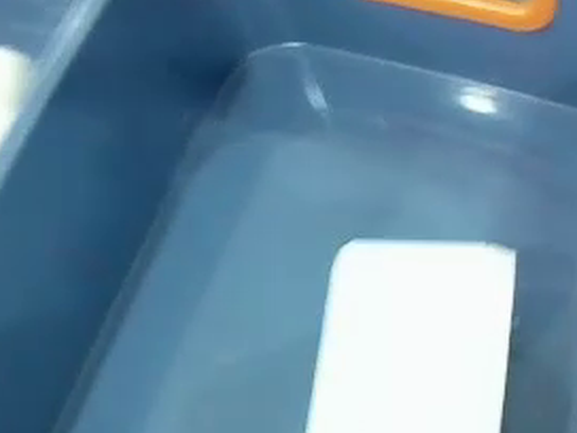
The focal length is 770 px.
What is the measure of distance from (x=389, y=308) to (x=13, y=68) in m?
0.21

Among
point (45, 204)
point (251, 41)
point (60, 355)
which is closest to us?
point (45, 204)

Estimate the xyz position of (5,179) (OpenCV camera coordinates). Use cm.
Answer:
(-8.9, -1.3, 23.1)

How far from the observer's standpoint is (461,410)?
0.18 meters

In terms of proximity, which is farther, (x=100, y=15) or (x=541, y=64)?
(x=541, y=64)

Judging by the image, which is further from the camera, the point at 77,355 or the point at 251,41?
the point at 251,41

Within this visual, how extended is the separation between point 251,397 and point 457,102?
0.470 feet

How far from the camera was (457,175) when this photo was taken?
11.62 inches

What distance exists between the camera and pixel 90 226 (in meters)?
0.28

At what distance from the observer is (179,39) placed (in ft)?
0.98

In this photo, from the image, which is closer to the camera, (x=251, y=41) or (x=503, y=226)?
(x=503, y=226)

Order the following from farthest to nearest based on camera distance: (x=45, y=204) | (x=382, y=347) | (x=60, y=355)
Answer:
(x=60, y=355), (x=45, y=204), (x=382, y=347)

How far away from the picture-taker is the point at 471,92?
30.7cm

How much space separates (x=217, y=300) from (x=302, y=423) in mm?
59

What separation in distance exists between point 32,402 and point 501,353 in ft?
0.57

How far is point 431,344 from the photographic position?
7.41 inches

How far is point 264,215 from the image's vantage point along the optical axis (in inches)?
12.04

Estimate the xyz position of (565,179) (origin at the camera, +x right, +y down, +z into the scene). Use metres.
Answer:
(0.106, -0.016, 0.283)

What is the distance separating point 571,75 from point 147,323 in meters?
0.19

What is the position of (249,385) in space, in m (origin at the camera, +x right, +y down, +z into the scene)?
(-0.014, 0.062, 0.278)

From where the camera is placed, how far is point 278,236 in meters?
0.30

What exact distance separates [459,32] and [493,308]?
13.7cm

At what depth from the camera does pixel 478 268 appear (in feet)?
0.64
